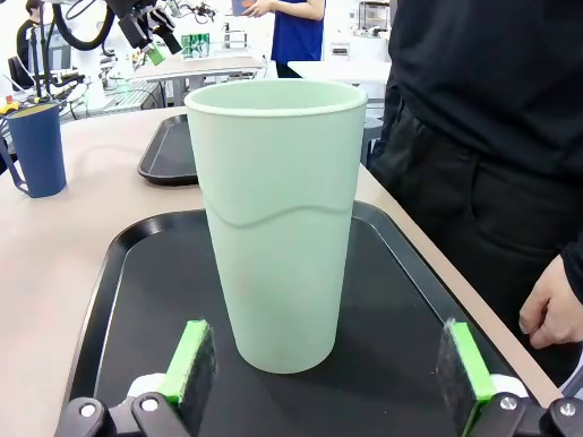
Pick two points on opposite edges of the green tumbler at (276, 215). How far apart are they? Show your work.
Actual size ≈ 17.4 cm
Edge pixels: (276, 79), (276, 373)
Size in pixels = 373 - 79 = 294 px
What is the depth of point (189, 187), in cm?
49.6
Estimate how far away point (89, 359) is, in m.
0.226
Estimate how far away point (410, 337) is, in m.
0.265
